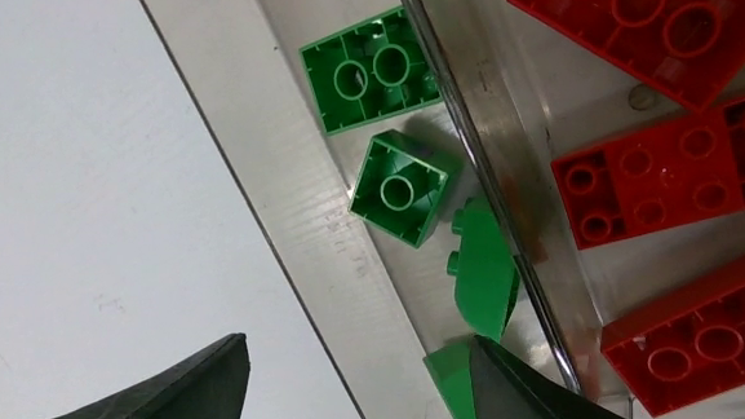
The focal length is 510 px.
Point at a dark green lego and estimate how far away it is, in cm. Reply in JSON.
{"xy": [369, 73], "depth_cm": 17.3}
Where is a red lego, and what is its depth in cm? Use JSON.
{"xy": [682, 32], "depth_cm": 13.4}
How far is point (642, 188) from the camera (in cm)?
15.3
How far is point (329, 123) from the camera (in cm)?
18.3
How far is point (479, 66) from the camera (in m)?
0.18
